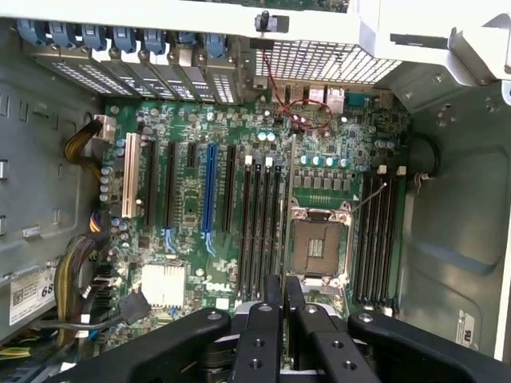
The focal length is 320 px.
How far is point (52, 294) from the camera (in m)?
0.27
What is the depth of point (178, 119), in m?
0.33
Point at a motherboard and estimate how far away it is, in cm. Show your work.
Location: (222, 197)
Edges: (109, 224), (401, 214)
Size in the image = √((401 - 109)² + (224 - 214)²) = 292 px
Physical size ≈ 30.6 cm
Distance from the camera = focal length · physical size / size in the image = 320 · 30.6 / 292 = 33.5 cm
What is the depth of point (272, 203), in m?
0.33
